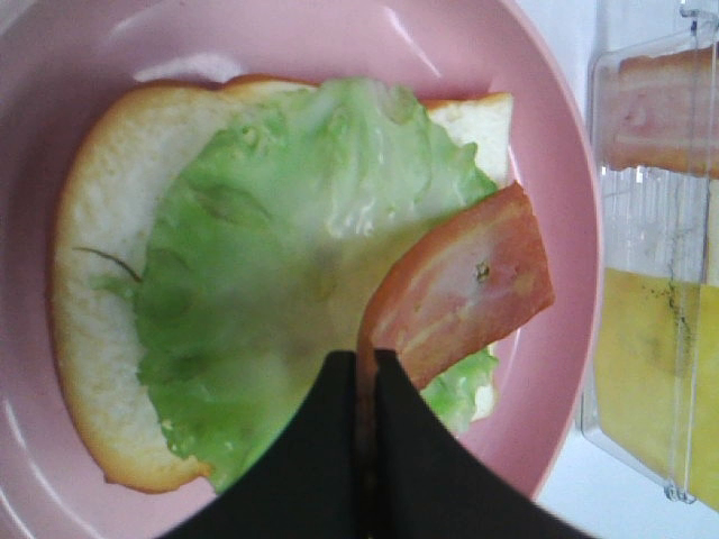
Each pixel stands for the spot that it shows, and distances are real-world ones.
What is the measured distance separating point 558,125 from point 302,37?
0.091 m

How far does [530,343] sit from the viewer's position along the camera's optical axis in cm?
21.5

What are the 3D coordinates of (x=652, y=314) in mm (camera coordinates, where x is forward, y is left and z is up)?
(224, -118, -28)

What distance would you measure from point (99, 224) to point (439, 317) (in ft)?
0.280

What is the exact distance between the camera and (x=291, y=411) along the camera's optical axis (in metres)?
0.133

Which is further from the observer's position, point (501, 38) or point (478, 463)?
point (501, 38)

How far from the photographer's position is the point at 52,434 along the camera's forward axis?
0.129 m

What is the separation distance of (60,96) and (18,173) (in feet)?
0.060

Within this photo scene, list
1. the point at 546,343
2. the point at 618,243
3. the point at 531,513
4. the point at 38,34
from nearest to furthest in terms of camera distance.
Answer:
the point at 531,513
the point at 38,34
the point at 546,343
the point at 618,243

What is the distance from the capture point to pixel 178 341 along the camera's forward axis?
0.118 m

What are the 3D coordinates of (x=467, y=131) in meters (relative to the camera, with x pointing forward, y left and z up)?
(0.168, -0.033, 0.034)

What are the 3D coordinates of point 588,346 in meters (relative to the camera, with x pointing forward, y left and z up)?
(0.207, -0.085, -0.038)

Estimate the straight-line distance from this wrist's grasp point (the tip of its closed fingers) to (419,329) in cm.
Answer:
2.9

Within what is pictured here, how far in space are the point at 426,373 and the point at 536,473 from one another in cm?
8.8

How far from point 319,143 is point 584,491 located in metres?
0.238

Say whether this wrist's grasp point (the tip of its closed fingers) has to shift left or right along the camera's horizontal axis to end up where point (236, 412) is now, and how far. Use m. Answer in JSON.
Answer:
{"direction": "left", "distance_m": 0.027}

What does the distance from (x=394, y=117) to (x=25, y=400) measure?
0.356ft

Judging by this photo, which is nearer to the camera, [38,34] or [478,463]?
[478,463]

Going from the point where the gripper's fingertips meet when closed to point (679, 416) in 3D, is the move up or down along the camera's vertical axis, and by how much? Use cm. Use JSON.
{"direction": "down", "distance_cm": 3.5}

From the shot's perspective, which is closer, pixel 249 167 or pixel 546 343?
pixel 249 167

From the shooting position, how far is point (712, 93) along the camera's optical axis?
7.62 inches

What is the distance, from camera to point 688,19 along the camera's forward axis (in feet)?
0.649

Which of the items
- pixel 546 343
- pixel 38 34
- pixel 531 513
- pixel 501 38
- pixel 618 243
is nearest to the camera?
pixel 531 513

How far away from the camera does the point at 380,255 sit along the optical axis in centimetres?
14.4

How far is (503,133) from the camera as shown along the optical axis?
177 millimetres

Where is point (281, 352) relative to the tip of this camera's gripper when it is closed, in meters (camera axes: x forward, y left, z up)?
(0.007, 0.017, 0.007)

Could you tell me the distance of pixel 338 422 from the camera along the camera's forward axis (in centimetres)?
8.7
